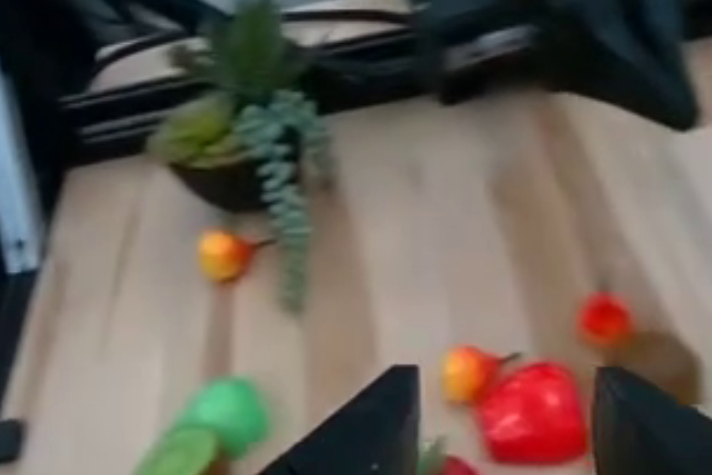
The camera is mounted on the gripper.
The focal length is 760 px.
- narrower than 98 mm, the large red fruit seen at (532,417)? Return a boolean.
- true
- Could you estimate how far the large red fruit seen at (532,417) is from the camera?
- 385 mm
